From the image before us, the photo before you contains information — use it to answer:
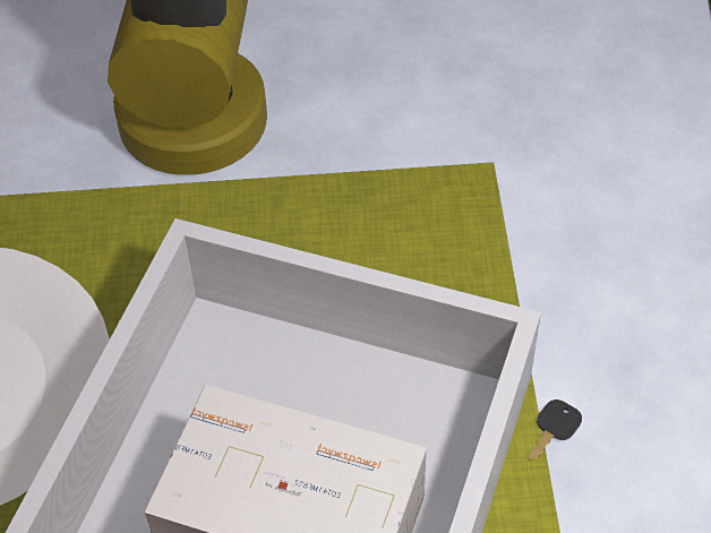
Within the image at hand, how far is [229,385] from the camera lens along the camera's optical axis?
93.0 centimetres

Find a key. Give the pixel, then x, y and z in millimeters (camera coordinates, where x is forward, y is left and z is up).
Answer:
[556, 424], at (906, -136, -107)

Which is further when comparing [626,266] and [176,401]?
[626,266]

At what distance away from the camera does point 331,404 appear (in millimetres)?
919

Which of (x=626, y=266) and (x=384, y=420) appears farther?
(x=626, y=266)

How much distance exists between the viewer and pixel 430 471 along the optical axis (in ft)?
2.91

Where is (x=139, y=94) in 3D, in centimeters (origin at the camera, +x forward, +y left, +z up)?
(100.1, 16.1, 12.9)

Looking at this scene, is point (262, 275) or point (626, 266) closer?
point (262, 275)

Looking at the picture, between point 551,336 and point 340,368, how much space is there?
0.15 m

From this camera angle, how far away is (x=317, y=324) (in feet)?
3.12

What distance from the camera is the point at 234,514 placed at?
79.7 cm

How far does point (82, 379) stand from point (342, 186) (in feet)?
0.85

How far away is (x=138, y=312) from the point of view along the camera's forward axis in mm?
881

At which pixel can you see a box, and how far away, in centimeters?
(290, 495), 80.4 centimeters

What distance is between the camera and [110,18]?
3.845 feet

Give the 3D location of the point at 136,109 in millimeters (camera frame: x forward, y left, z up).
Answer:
(1014, 166, 119)

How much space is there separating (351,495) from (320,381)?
0.462 feet

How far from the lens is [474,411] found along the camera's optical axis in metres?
0.91

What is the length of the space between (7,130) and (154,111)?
0.504ft
